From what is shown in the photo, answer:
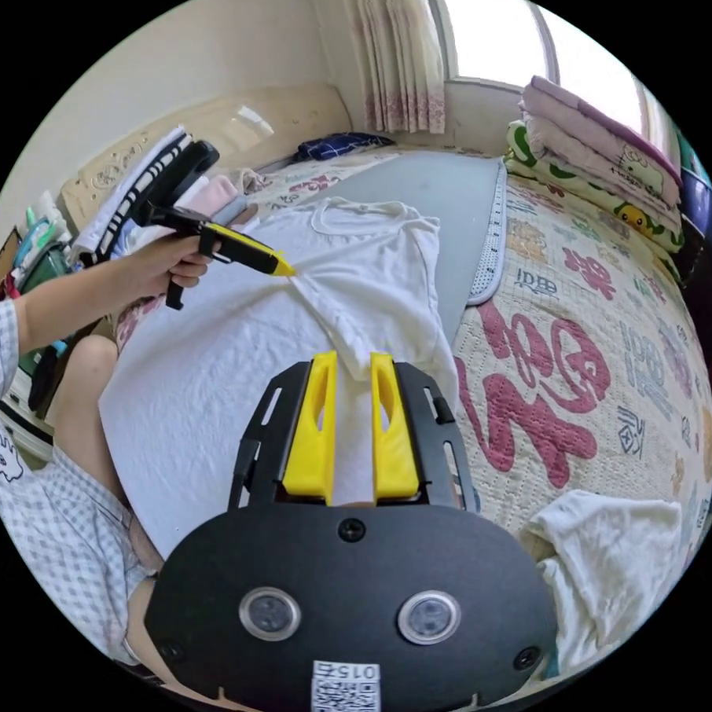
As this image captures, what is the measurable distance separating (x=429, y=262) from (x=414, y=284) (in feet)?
0.188

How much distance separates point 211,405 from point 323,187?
2.758 feet

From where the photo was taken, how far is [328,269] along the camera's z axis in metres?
0.337

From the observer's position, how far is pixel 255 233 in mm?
499

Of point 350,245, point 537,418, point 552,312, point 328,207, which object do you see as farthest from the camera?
point 328,207

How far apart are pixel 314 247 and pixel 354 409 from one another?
0.332 meters

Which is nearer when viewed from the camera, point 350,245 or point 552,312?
point 552,312

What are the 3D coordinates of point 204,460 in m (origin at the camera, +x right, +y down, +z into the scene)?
(-0.170, 0.117, 0.199)

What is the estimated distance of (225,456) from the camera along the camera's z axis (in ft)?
0.653

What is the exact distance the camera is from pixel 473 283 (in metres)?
0.299

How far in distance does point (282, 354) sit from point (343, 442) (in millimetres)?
120

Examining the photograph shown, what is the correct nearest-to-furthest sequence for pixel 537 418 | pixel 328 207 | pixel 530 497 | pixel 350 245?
1. pixel 530 497
2. pixel 537 418
3. pixel 350 245
4. pixel 328 207

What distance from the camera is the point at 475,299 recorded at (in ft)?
0.957

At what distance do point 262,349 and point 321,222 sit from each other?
1.208 ft

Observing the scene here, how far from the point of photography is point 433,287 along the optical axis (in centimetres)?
28.9

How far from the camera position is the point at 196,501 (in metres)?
0.174

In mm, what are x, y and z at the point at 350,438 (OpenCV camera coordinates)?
(-5, 78, 202)

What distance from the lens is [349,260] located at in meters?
0.347

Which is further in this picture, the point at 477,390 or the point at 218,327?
the point at 218,327

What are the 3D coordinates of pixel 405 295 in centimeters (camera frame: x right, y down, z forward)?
(6.3, -7.7, 27.5)

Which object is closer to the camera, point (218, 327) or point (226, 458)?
point (226, 458)

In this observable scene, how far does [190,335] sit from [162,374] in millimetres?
80

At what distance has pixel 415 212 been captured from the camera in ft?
1.304
